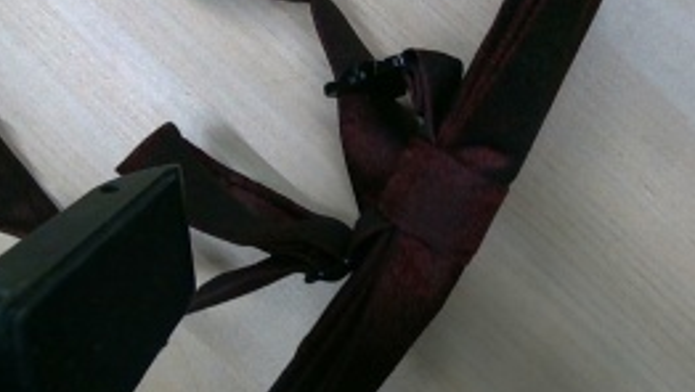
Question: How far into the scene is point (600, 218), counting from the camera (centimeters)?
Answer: Roughly 12.9 cm from the viewpoint.

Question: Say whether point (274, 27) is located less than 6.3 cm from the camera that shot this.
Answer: no

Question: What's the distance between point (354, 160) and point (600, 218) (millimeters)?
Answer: The distance is about 59 mm.

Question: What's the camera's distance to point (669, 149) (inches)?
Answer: Estimated at 4.9 in.

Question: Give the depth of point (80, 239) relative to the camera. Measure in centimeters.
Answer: Approximately 7.1 cm.

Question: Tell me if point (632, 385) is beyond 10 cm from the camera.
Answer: yes

